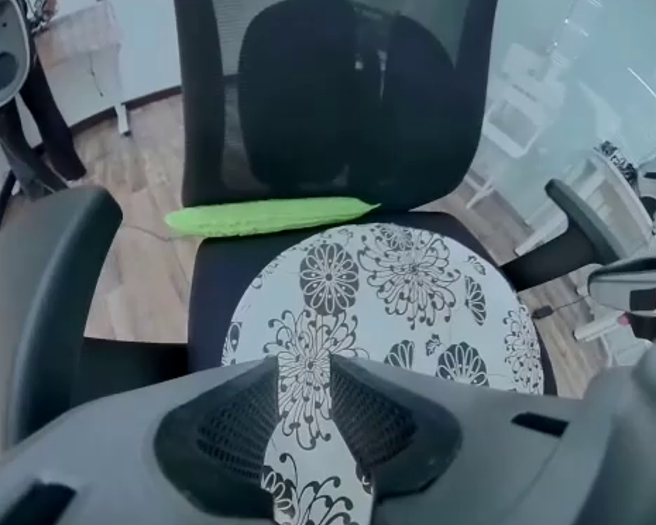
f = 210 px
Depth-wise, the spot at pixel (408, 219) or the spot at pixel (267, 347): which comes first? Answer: Checking the spot at pixel (408, 219) against the spot at pixel (267, 347), the one with less depth is the spot at pixel (267, 347).
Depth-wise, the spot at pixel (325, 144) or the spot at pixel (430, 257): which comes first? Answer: Checking the spot at pixel (325, 144) against the spot at pixel (430, 257), the one with less depth is the spot at pixel (325, 144).
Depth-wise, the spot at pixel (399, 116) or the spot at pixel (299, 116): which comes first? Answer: Checking the spot at pixel (399, 116) against the spot at pixel (299, 116), the one with less depth is the spot at pixel (299, 116).
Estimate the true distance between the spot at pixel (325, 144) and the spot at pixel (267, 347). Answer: The 3D distance between the spot at pixel (325, 144) and the spot at pixel (267, 347) comes to 247 mm.
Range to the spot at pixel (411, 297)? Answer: The depth of the spot at pixel (411, 297) is 271 mm.
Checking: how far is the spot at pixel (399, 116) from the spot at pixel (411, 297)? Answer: distance from the spot at pixel (399, 116) to the spot at pixel (411, 297) is roughly 244 mm
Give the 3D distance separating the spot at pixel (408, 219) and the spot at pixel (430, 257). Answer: The real-world distance between the spot at pixel (408, 219) and the spot at pixel (430, 257) is approximately 108 mm.
